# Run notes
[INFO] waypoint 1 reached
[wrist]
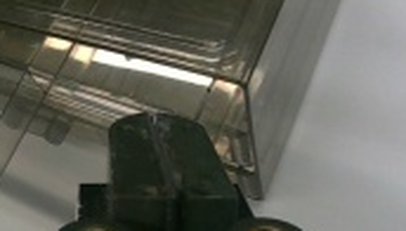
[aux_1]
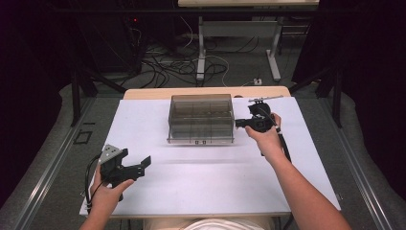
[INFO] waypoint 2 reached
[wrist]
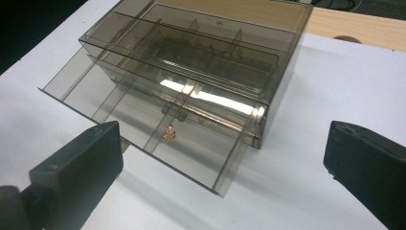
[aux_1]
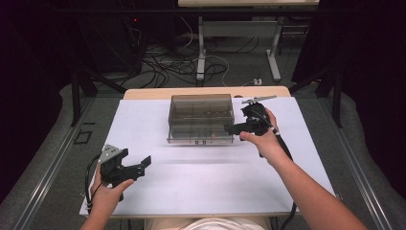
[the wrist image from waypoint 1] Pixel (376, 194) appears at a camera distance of 23.4 centimetres.
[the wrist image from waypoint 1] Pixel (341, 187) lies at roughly 23.8 centimetres from the camera.
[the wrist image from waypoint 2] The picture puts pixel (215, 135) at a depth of 26.9 centimetres.
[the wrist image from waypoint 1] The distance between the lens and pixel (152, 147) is 9.3 centimetres.
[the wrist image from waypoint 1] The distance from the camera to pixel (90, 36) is 17.2 centimetres.
